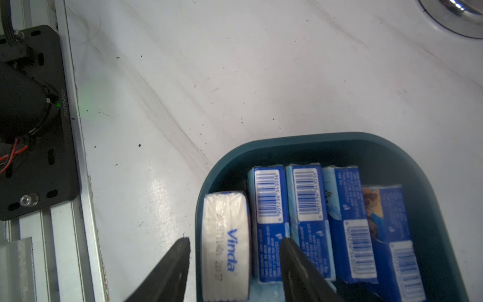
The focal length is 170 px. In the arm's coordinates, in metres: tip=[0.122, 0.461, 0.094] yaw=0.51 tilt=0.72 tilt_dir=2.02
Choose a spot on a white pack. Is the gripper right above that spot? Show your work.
White pack: pixel (226, 222)
Spot straight below the gripper: (236, 247)
Error right in the picture ~ -0.007 m
Error up in the picture ~ 0.013 m
Picture right, in the arm's axes = (cos(yaw), sin(yaw)) = (cos(0.51), sin(0.51)) = (0.873, 0.488)
Picture up, in the arm's axes = (-sin(yaw), cos(yaw)) = (-0.488, 0.873)
Move = error right * picture right + error up * picture up = -0.007 * (0.873, 0.488) + 0.013 * (-0.488, 0.873) = (-0.012, 0.008) m
Target = tip + move = (0.122, 0.461) + (-0.012, 0.008) = (0.110, 0.469) m
Length of the move = sqrt((-0.012)**2 + 0.008**2) = 0.014 m
Lined up (within 0.02 m)? 0.014 < 0.02, so yes
